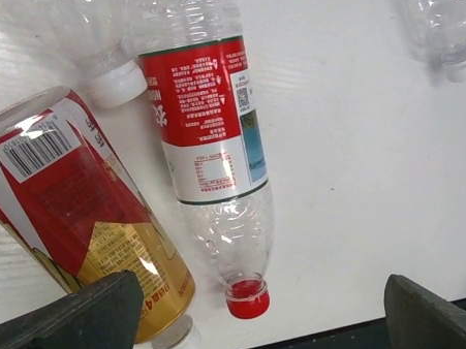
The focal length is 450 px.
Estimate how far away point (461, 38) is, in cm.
39.9
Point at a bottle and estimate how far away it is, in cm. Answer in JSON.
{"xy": [185, 23], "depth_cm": 24.4}
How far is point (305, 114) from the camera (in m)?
0.37
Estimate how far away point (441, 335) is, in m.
0.10
